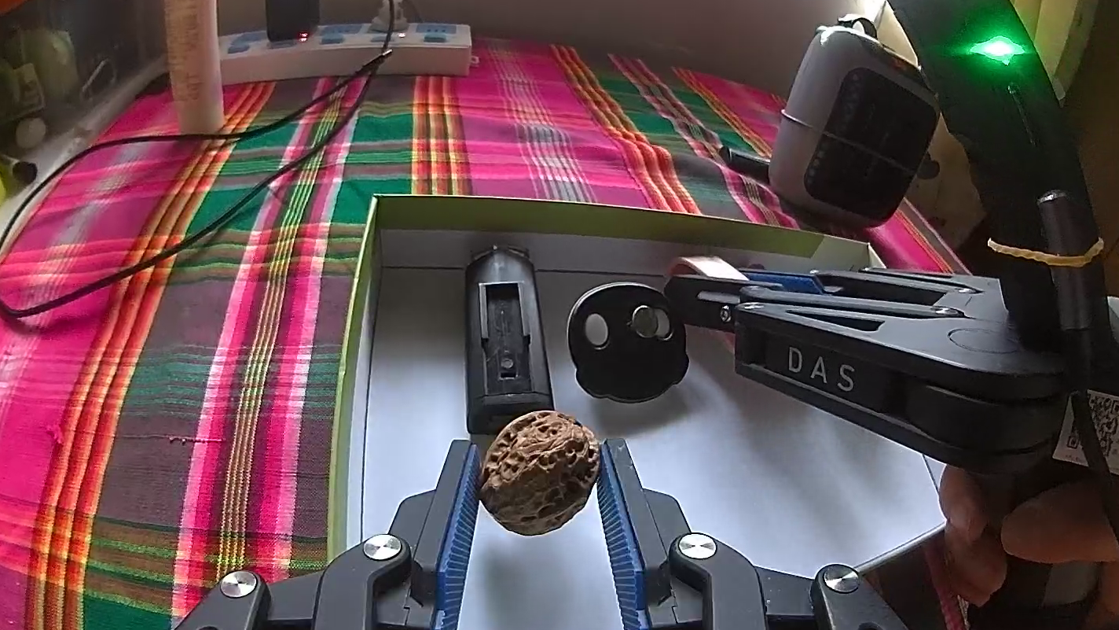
Does the walnut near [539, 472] stay within the width that fits between gripper fingers opened to 15 millimetres? Return a boolean.
false
The box near [797, 486] stays where it is. Does the walnut need to be moved left or right to reach it?
right
